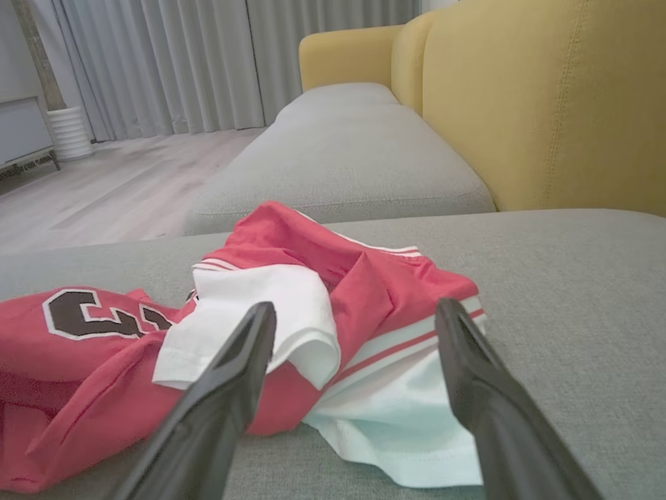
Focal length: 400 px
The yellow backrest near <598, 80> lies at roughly 0.51m from the camera.
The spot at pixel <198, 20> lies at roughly 3.54m from the camera.
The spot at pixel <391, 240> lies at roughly 0.40m from the camera.
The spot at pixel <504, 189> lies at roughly 0.69m from the camera.
